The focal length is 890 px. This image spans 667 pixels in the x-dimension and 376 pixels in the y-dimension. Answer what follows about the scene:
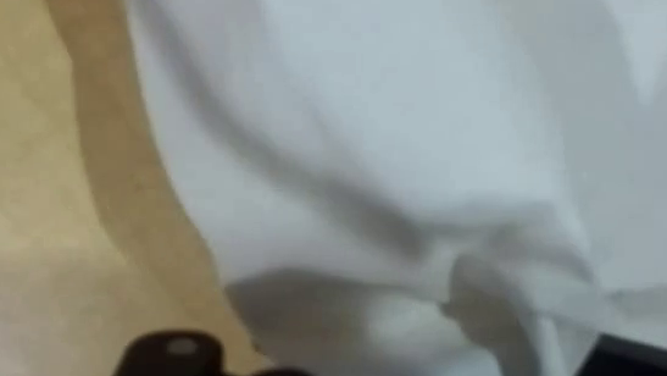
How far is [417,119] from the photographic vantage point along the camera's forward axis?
14.5 cm

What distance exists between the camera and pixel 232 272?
0.150 metres

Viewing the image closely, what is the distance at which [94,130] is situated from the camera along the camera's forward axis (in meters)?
0.171

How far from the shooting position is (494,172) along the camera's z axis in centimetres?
14.4

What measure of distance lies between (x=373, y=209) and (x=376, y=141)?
11mm

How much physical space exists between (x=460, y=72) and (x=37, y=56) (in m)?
0.079

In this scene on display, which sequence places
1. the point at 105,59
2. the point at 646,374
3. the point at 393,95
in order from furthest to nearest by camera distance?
the point at 105,59 → the point at 393,95 → the point at 646,374

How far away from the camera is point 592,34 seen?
0.154m

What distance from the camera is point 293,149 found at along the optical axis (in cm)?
14.6

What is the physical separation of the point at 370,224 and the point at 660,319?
5.6 cm

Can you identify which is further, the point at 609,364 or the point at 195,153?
the point at 195,153

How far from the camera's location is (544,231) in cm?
14.7

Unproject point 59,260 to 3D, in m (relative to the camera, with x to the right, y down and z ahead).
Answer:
(-0.053, 0.014, 0.174)

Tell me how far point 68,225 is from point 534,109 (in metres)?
0.090

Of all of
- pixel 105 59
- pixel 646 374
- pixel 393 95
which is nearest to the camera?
pixel 646 374

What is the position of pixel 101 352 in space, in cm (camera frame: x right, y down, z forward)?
(-4.6, 3.2, 17.7)

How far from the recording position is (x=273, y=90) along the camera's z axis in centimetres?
14.5

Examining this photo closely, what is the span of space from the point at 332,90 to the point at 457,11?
0.025 metres

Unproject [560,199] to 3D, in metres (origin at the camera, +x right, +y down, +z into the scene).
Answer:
(0.038, 0.002, 0.147)

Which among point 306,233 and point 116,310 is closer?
point 306,233

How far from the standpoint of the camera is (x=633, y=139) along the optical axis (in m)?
0.156

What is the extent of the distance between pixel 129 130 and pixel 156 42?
27mm
